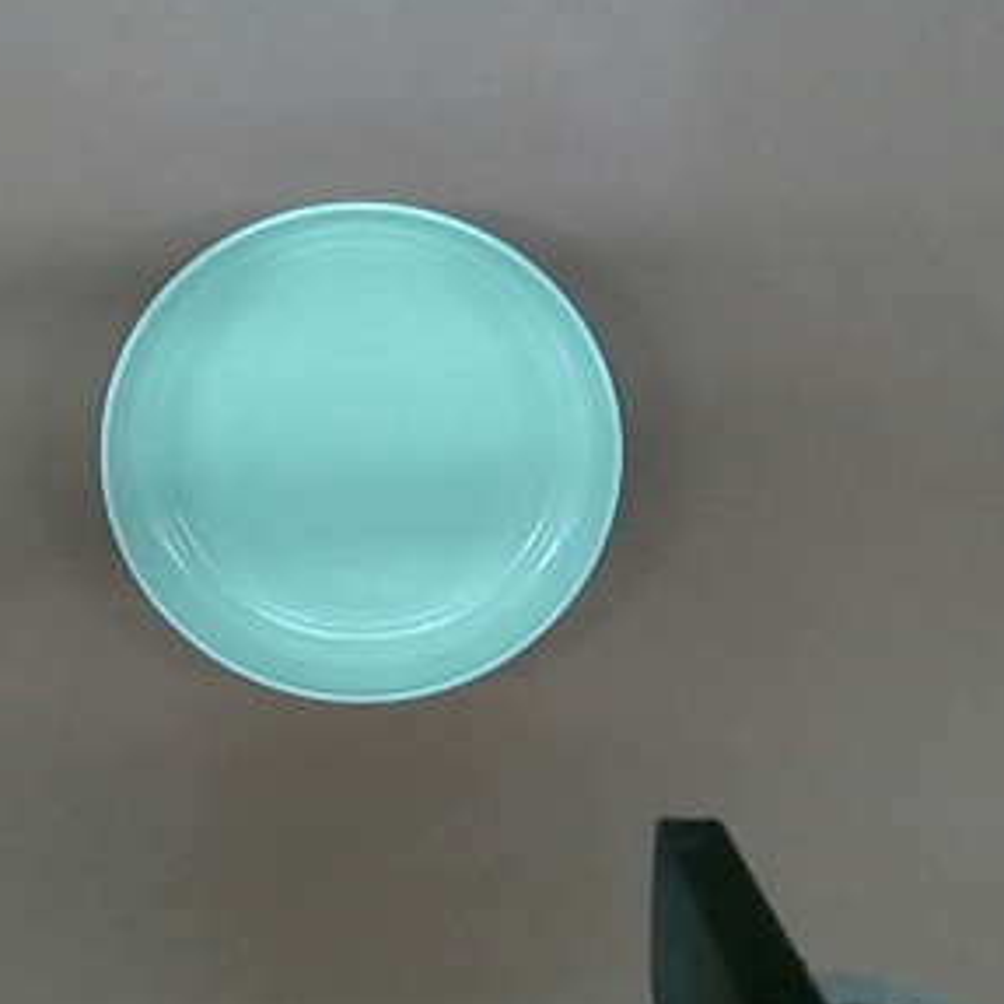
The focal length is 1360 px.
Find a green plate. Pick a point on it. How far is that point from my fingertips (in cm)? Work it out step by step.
Where the fingertips would meet: at (258, 849), depth ≈ 16.4 cm
Green plate: at (358, 442), depth ≈ 53.5 cm
Ahead = object depth - fingertip depth = 53.5 - 16.4 = 37.1 cm
Right of the fingertips ≈ 1.6 cm
Down from the fingertips ≈ -2.1 cm
Straight-line distance = √(ahead² + right² + down²) = √(37.1² + 1.6² + (-2.1)²) = 37.2 cm
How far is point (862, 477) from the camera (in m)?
0.541
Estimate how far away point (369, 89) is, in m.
0.511
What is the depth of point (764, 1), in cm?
50.3
